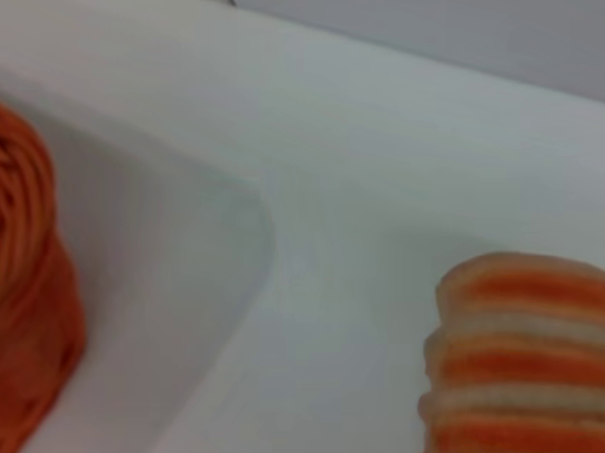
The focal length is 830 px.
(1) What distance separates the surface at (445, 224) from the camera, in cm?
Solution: It's roughly 34.0 cm from the lens.
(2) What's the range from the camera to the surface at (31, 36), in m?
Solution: About 0.468 m.
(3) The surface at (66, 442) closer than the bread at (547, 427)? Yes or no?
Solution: No.
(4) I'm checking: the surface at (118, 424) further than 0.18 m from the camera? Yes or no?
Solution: Yes.
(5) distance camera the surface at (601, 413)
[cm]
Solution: Roughly 23.9 cm from the viewpoint.
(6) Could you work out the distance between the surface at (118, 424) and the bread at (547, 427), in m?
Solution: That's roughly 0.176 m.
